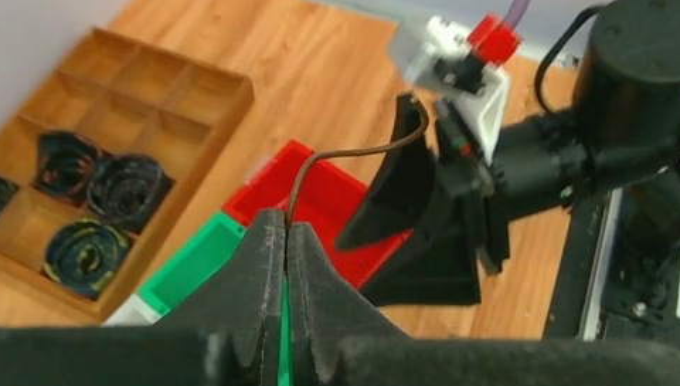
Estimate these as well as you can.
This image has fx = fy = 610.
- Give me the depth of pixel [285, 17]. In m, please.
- Approximately 0.908 m.
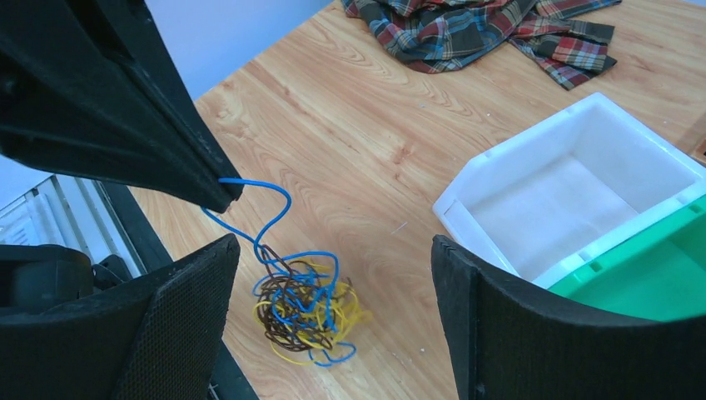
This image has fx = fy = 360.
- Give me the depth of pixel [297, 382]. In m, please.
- Approximately 0.328 m.
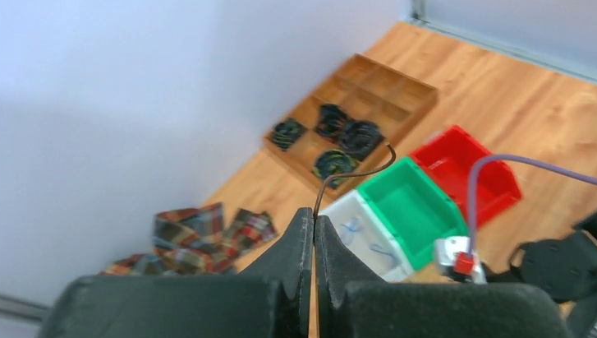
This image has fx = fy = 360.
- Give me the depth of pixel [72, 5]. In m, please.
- Approximately 0.524 m.
